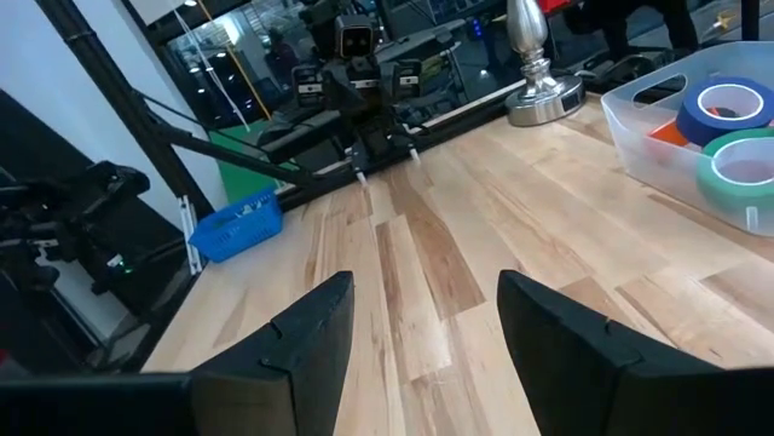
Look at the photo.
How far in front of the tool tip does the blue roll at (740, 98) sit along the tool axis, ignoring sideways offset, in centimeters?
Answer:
24.7 centimeters or so.
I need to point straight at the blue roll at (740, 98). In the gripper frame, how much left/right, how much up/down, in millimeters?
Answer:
Move 281 millimeters right and 36 millimeters up.
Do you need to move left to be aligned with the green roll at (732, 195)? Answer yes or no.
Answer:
No
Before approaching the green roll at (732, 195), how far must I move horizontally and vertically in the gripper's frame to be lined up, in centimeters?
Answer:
Shift 24.2 centimeters right and 3.0 centimeters down.
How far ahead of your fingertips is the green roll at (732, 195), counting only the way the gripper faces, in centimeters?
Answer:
18.2 centimeters more.
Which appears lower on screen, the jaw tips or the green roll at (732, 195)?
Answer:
The jaw tips are lower in the shot.
